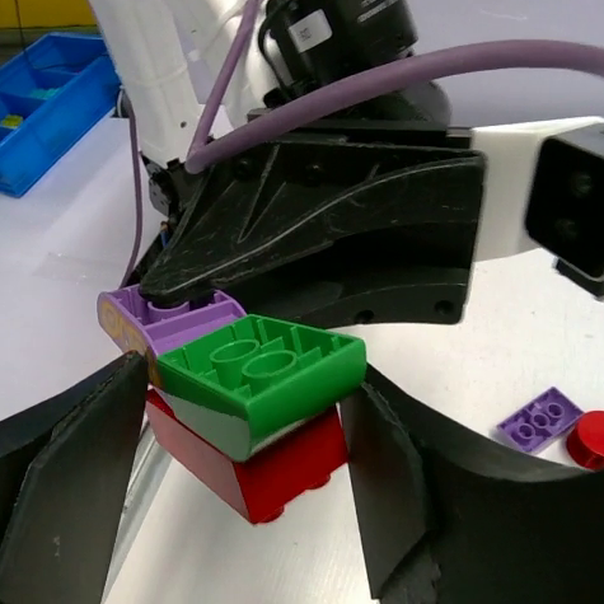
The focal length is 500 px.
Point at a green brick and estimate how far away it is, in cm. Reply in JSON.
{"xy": [246, 382], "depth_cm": 11.1}
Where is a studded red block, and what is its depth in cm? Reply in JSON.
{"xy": [296, 464], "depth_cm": 12.5}
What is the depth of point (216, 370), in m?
0.120
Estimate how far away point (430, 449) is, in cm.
7.8
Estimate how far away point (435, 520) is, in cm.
6.9
